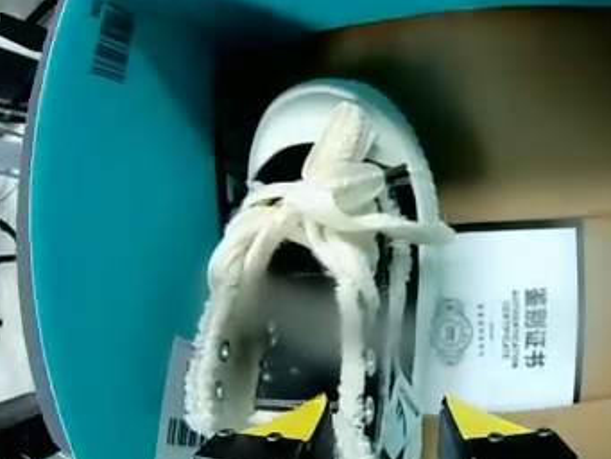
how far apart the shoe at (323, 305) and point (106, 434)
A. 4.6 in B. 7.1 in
A. 4.6 in
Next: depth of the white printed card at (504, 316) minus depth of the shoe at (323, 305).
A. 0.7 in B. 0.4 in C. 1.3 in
C. 1.3 in
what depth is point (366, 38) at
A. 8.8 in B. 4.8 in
A. 8.8 in
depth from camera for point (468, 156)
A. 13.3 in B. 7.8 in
B. 7.8 in
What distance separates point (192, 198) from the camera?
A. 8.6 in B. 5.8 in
A. 8.6 in
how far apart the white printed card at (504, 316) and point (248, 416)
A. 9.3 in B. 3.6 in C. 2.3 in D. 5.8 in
D. 5.8 in
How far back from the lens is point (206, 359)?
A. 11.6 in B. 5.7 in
B. 5.7 in
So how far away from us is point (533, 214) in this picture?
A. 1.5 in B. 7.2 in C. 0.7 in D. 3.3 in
B. 7.2 in
